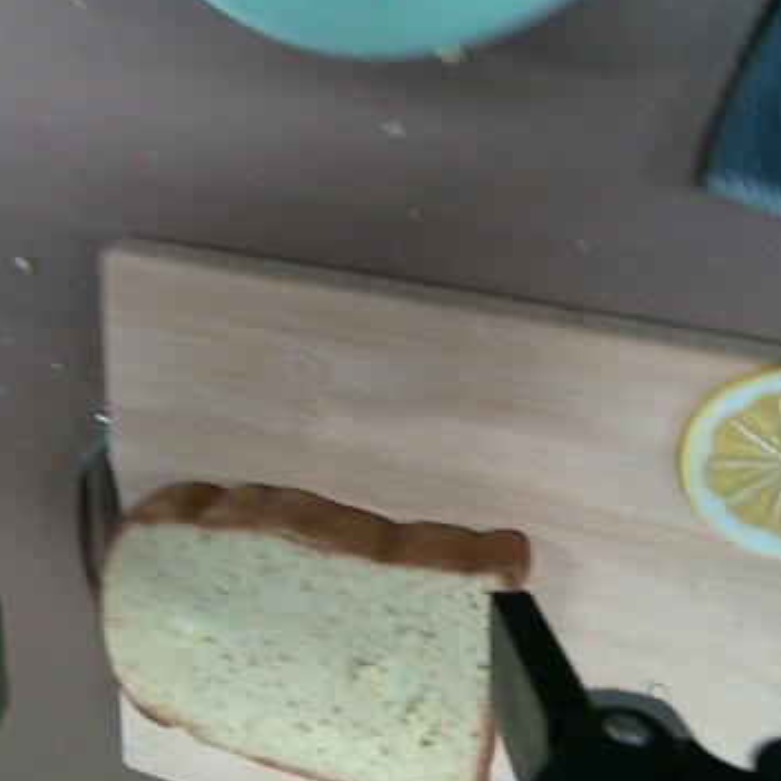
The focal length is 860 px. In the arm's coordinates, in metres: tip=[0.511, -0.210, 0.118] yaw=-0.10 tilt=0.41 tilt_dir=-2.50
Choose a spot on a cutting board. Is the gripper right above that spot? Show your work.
Cutting board: pixel (404, 402)
Where the gripper would land: (373, 363)
Offset right in the image ~ 0.010 m
Offset up in the image ~ -0.013 m
Image right, in the arm's axes = (cos(yaw), sin(yaw)) = (cos(-0.10), sin(-0.10)) = (0.995, -0.100)
Image up, in the arm's axes = (-sin(yaw), cos(yaw)) = (0.100, 0.995)
Move = offset right * image right + offset up * image up = 0.010 * (0.995, -0.100) + (-0.013) * (0.100, 0.995) = (0.009, -0.014) m
New position = tip + move = (0.511, -0.210) + (0.009, -0.014) = (0.520, -0.224) m
Length of the move = sqrt(0.009**2 + (-0.014)**2) = 0.017 m
Lined up (within 0.02 m)? 0.017 < 0.02, so yes
